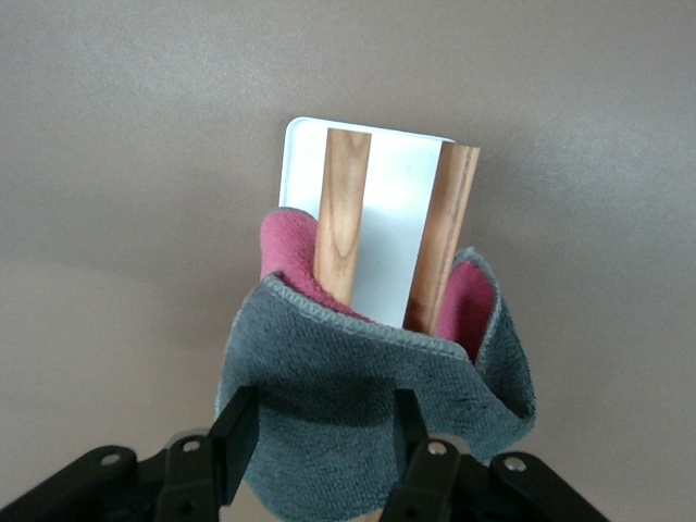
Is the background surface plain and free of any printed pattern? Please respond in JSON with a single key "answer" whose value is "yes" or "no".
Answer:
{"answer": "yes"}
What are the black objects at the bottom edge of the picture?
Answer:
They are the fingers of a gripper.
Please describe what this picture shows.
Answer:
The picture shows a black gripper near a folded grey-blue and pink cloth, with two pieces of wood and a flat white object with rounded corners protruding from it, against a plain greyish surface.
How far is the cloth @ [370, 381] from where the picture was taken? A rough figure will do. Use a full sentence.
Answer:
The cloth @ [370, 381] appears at a camera distance of 6 in.
